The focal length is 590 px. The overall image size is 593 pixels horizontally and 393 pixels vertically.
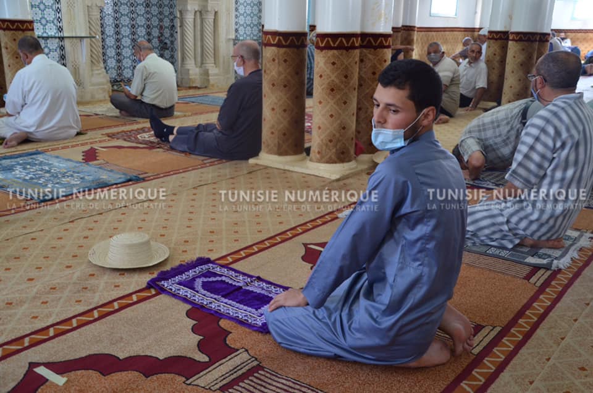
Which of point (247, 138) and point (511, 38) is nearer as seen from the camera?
point (247, 138)

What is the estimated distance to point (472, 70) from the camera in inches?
310

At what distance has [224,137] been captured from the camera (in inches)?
187

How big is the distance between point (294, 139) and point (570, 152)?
2.28 meters

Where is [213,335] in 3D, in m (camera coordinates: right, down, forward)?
(-0.29, 0.49, 2.08)

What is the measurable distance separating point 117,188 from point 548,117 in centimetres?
262

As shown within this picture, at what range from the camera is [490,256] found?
2.88 metres

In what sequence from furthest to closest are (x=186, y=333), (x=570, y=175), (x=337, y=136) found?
(x=337, y=136) > (x=570, y=175) > (x=186, y=333)

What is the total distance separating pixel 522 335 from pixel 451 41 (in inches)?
455

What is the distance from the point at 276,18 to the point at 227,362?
309 cm

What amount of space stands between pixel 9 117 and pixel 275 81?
239 centimetres

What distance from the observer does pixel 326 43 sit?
4148 mm

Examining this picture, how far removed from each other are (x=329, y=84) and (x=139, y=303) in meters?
2.40

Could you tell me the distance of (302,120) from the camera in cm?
464

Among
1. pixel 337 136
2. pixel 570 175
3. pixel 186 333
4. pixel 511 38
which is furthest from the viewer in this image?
pixel 511 38

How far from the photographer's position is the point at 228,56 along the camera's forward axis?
31.8 ft

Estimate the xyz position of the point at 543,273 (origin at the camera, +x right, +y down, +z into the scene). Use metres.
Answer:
(1.13, 0.35, 2.71)

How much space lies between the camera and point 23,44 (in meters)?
4.91

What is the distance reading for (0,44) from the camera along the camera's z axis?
634 centimetres

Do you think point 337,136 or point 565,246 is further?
point 337,136

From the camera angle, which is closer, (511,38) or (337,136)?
(337,136)

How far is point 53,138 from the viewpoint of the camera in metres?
5.20

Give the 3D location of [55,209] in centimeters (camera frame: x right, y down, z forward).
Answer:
(-139, 8, 342)
